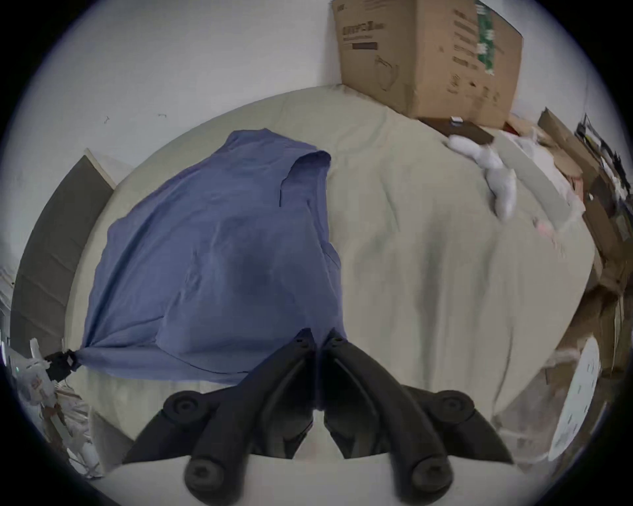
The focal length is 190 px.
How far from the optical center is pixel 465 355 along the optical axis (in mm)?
122

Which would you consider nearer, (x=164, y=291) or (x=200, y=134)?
(x=164, y=291)

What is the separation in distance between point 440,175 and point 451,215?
0.298 ft

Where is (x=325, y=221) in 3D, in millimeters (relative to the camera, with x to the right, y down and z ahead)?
(11, -37, 214)

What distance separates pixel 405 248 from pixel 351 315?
3.71 inches

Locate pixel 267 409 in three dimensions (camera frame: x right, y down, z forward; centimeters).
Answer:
(-1.6, 5.2, 4.7)

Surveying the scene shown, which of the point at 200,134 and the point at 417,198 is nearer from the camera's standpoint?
the point at 417,198

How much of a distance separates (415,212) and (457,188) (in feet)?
0.358

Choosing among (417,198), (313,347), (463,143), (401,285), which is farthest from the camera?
(463,143)

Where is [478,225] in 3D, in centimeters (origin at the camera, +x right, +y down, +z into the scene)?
(22.1, -3.8, 19.2)

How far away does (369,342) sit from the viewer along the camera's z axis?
0.495ft

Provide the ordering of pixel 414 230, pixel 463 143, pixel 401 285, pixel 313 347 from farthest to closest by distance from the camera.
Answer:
pixel 463 143 > pixel 414 230 > pixel 401 285 > pixel 313 347

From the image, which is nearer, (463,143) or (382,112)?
(463,143)

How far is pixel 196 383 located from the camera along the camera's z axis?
14.2 cm

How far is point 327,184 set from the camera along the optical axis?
0.255 m

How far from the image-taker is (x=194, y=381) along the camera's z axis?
5.63 inches

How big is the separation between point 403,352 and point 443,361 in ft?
0.136

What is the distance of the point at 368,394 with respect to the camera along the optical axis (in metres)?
0.053

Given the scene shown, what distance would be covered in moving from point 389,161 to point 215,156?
0.367 m

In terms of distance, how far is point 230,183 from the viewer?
0.287 m

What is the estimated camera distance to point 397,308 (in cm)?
16.1

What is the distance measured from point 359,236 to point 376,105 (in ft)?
1.679

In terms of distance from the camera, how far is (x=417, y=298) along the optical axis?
0.162m
